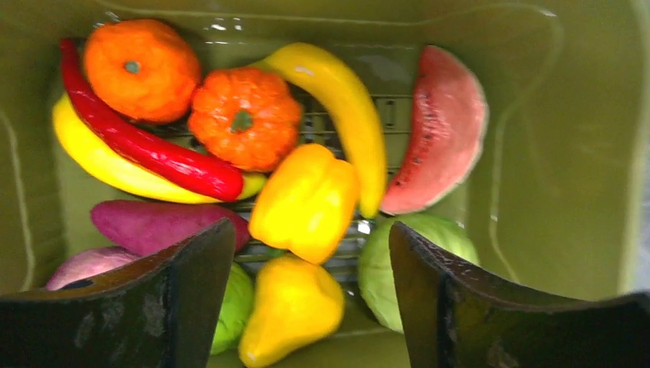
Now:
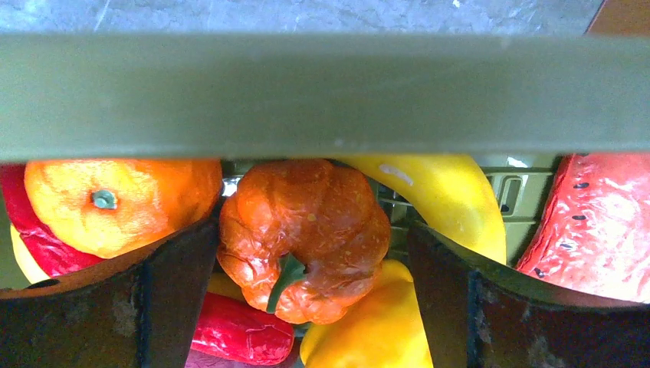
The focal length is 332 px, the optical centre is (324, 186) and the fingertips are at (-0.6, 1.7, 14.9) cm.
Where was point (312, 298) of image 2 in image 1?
[254, 139]
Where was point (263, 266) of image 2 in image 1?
[224, 120]
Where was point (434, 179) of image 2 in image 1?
[328, 73]
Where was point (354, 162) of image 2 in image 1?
[281, 67]
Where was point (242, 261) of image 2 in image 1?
[212, 116]
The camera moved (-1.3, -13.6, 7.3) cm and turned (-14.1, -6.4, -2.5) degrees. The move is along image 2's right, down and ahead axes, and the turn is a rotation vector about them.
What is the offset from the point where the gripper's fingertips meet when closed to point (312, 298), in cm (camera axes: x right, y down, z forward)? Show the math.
In image 1: (254, 139)
Lens distortion: small
Without the rotation = (254, 139) rotated by (14.1, 6.4, 2.5) degrees = (293, 50)
Parallax in y = 50 - 298 = -248 px
Pixels from centre = 50 - 186 = -136 px
Depth = (focal length * move down - pixels from centre * move ahead) / parallax = (332 * (-13.6) - (-136) * 7.3) / (-248) = (-4515.2 - (-992.8)) / (-248) = -3522.4 / (-248) = 14.2 cm
Right of the camera = (x - centre x) * depth / focal length = (312 - 324) * 14.2 / 332 = -0.5 cm
Down from the camera = (y - centre y) * depth / focal length = (298 - 186) * 14.2 / 332 = 4.8 cm
Offset = (right, down, depth) - fingertips = (-0.5, 4.8, 14.2) - (-0.6, 1.7, 14.9) = (0.1, 3.1, -0.7) cm
Would the fingertips close on that exact spot? maybe
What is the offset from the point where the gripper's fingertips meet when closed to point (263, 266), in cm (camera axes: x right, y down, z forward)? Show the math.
In image 1: (224, 120)
Lens distortion: small
Without the rotation = (224, 120) rotated by (14.1, 6.4, 2.5) degrees = (262, 28)
Parallax in y = 28 - 266 = -238 px
Pixels from centre = 28 - 186 = -158 px
Depth = (focal length * move down - pixels from centre * move ahead) / parallax = (332 * (-13.6) - (-158) * 7.3) / (-238) = (-4515.2 - (-1153.4)) / (-238) = -3361.8 / (-238) = 14.1 cm
Right of the camera = (x - centre x) * depth / focal length = (263 - 324) * 14.1 / 332 = -2.6 cm
Down from the camera = (y - centre y) * depth / focal length = (266 - 186) * 14.1 / 332 = 3.4 cm
Offset = (right, down, depth) - fingertips = (-2.6, 3.4, 14.1) - (-0.6, 1.7, 14.9) = (-2.0, 1.7, -0.8) cm
Would the fingertips close on that exact spot? yes
